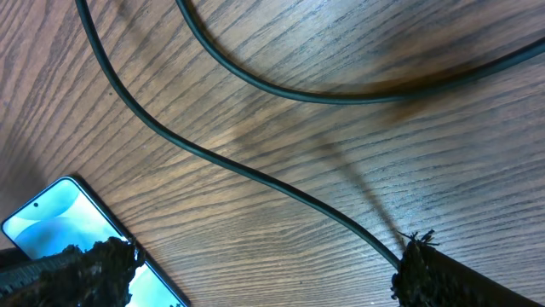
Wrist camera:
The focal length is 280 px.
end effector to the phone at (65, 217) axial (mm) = 114
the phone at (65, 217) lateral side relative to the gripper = left
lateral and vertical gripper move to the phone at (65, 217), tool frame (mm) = 174 left / 75 down
